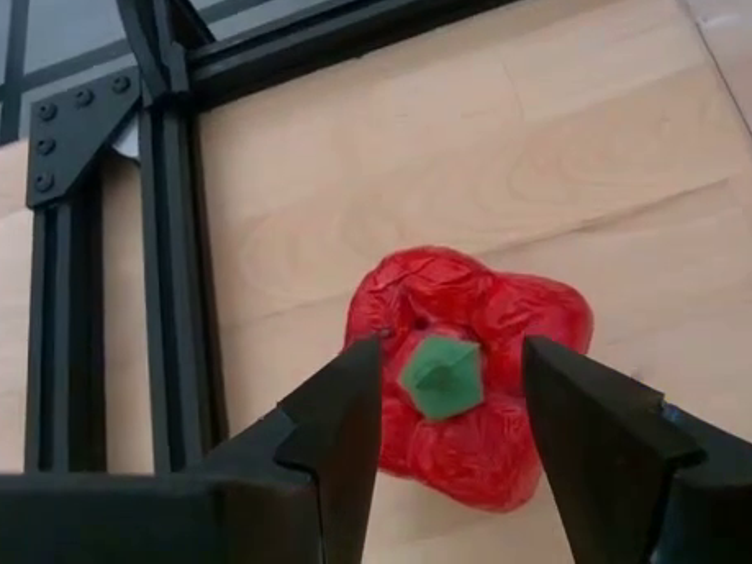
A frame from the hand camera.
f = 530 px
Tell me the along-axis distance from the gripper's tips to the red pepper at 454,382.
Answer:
In the pointing direction, the distance still to close between the jaws and the red pepper at 454,382 is 13mm.
